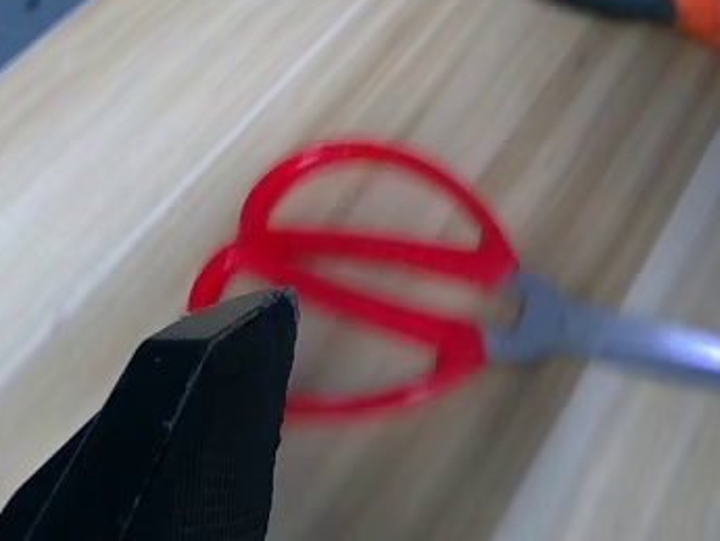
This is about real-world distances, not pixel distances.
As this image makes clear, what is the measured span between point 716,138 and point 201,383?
0.699 feet

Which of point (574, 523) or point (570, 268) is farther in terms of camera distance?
point (570, 268)

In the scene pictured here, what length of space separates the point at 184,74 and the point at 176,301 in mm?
93

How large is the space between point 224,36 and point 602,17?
0.444 feet

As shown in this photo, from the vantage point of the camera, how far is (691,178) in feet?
0.779

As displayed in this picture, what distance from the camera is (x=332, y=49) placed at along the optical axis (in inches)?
11.45

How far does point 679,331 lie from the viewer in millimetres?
208

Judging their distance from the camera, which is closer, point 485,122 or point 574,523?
point 574,523

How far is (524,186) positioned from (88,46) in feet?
0.564

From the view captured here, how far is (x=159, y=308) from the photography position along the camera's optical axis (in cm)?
24.4

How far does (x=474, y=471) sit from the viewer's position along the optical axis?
0.203 m

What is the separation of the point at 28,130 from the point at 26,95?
0.018 m

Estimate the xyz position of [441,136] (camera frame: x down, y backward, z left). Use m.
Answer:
(-0.043, -0.262, -0.026)

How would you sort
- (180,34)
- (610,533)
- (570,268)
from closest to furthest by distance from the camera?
1. (610,533)
2. (570,268)
3. (180,34)

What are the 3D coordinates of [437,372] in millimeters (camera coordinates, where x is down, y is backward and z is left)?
(27, -215, -20)

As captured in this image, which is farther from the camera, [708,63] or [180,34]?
[180,34]

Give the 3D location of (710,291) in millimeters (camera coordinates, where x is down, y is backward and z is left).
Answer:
(6, -216, -96)

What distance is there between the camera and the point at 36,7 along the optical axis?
0.313m

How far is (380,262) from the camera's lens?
0.783 ft

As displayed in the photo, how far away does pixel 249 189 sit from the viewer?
0.262 metres

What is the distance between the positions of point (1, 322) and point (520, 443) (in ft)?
0.501

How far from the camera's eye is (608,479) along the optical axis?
0.639 feet

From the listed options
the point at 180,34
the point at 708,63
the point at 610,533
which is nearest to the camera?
the point at 610,533
